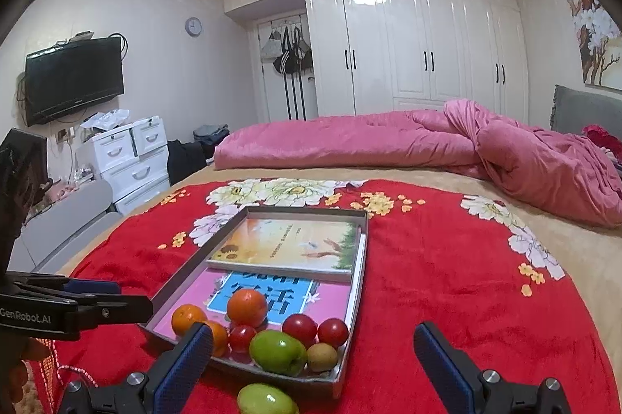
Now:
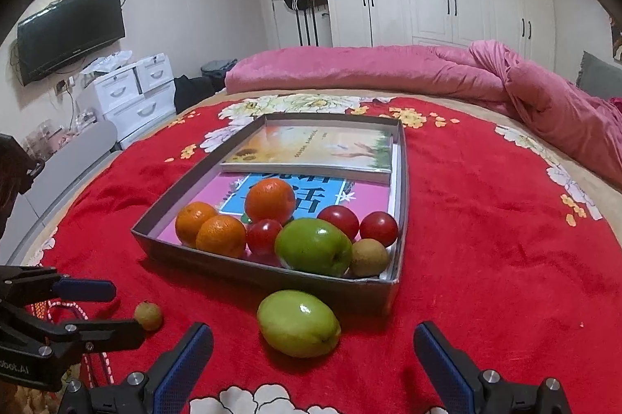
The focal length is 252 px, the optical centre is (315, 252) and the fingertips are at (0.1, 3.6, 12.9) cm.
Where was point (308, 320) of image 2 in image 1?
[272, 407]
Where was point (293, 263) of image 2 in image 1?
[262, 364]
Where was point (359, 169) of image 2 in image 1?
[324, 272]
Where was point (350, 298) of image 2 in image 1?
[305, 389]
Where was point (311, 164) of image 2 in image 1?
[283, 267]
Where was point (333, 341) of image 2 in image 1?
out of view
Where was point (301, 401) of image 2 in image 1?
out of view
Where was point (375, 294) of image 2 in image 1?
[324, 388]
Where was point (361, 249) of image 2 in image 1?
[314, 353]
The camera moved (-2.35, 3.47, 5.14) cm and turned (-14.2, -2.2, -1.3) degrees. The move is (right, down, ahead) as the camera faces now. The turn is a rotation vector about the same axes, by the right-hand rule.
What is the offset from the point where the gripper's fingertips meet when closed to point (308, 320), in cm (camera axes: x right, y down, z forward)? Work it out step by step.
Same point in image 1: (272, 407)
Lens distortion: too large to triangulate
Depth by eye ≈ 13.2 cm
Right of the camera = (x - centre x) · depth / focal length = (308 - 315) · 13.2 / 252 = -0.4 cm
Down from the camera = (y - centre y) · depth / focal length = (320 - 252) · 13.2 / 252 = 3.6 cm
From the fingertips = (right, down, depth) - fingertips = (-0.4, 3.6, 13.2) - (0.1, 3.6, 12.9) = (-0.5, 0.0, 0.3) cm
Would closing now pinch that exact spot? yes
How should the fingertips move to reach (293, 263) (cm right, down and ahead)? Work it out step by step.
Same point in image 1: (262, 364)
Lens distortion: too large to triangulate
Depth by eye ≈ 14.5 cm
Right of the camera = (x - centre x) · depth / focal length = (293 - 315) · 14.5 / 252 = -1.3 cm
Down from the camera = (y - centre y) · depth / focal length = (263 - 252) · 14.5 / 252 = 0.6 cm
From the fingertips = (right, down, depth) - fingertips = (-1.3, 0.6, 14.5) - (0.1, 3.6, 12.9) = (-1.4, -3.0, 1.6) cm
Would closing now pinch that exact spot? no
